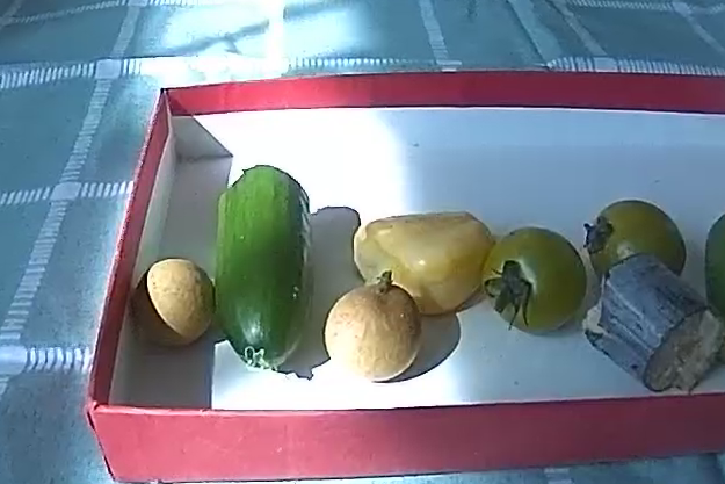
Question: To centre the red box at (485, 411) in a zoomed-in view, which direction should the image itself be dragged, right or left?
(A) right
(B) left
Answer: B

Question: To spot the red box at (485, 411) near the beginning of an edge-to-edge sweep of the photo, should the sweep begin at the left or right edge?
(A) left
(B) right
Answer: B

